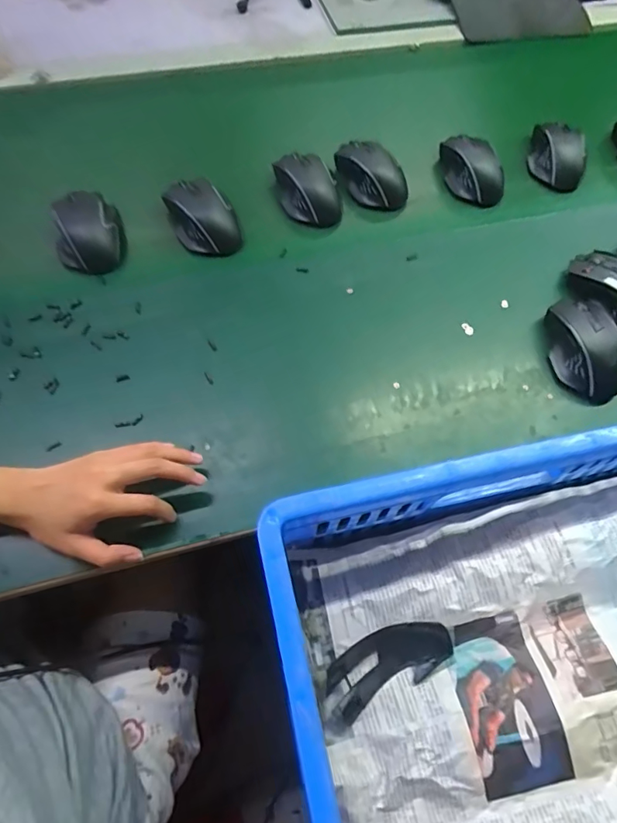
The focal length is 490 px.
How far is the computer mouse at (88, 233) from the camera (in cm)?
59.8
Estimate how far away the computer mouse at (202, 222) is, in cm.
60.9
